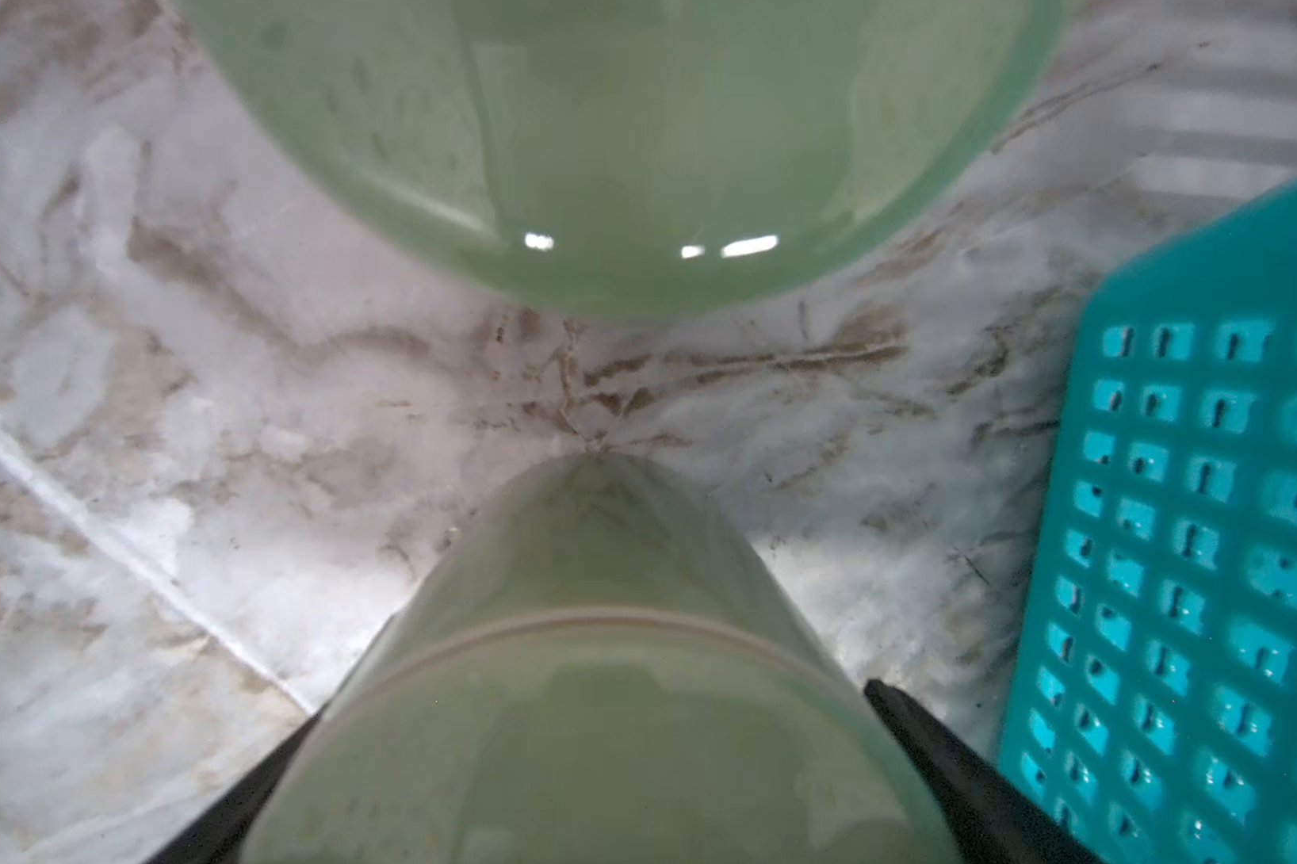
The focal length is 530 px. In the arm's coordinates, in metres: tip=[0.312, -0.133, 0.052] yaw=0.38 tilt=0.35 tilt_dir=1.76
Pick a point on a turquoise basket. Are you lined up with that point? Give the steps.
Turquoise basket: pixel (1196, 728)
Spot straight below the gripper: (610, 605)
Gap right in the picture ≈ 0.095 m
Gap up in the picture ≈ 0.002 m
Picture right, in the arm's axes = (cos(yaw), sin(yaw)) = (cos(0.38), sin(0.38)) = (0.929, 0.371)
Picture up, in the arm's axes = (-sin(yaw), cos(yaw)) = (-0.371, 0.929)
Move = gap right × picture right + gap up × picture up = 0.095 × (0.929, 0.371) + 0.002 × (-0.371, 0.929) = (0.088, 0.037) m
Target = tip + move = (0.312, -0.133) + (0.088, 0.037) = (0.400, -0.096) m
Distance to move = √(0.088² + 0.037²) = 0.095 m
Lined up (within 0.02 m)? 0.095 ≥ 0.02, so no
